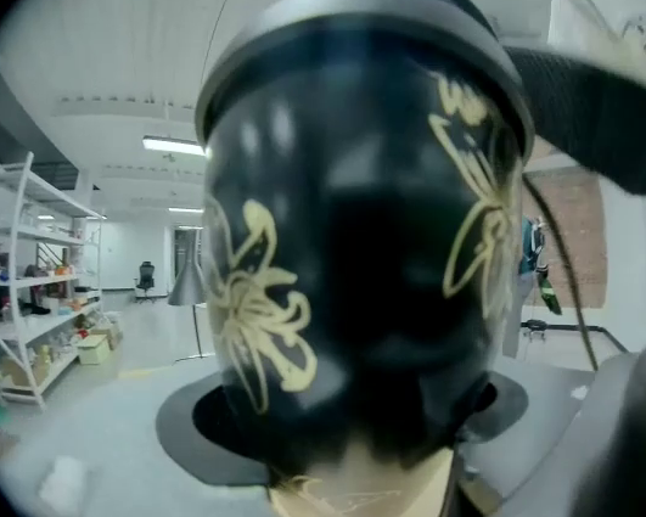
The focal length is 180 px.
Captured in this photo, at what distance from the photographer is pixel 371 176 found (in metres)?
0.098

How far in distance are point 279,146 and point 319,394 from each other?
176mm

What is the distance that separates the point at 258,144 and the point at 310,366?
163mm

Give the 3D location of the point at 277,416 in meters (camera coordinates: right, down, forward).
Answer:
(-0.037, 0.117, 0.111)

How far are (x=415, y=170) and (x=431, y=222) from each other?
32 millimetres

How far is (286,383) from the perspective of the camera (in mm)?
108

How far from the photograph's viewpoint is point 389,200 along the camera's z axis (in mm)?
96

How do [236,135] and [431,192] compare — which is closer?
[431,192]

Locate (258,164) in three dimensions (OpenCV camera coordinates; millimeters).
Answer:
(-50, -71, 129)

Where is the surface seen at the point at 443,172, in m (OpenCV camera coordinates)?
(0.074, -0.055, 0.094)

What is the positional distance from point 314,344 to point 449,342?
8.7 cm

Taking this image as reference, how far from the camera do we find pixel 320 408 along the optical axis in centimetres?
10.2

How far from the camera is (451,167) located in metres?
0.095

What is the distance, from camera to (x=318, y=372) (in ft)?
0.339

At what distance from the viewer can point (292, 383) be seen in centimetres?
10.7

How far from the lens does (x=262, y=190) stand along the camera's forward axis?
122mm

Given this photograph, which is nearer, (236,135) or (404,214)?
(404,214)

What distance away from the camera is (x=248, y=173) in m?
0.130

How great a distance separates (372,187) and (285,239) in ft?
0.204

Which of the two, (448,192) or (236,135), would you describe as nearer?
(448,192)

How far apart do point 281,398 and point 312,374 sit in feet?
0.112
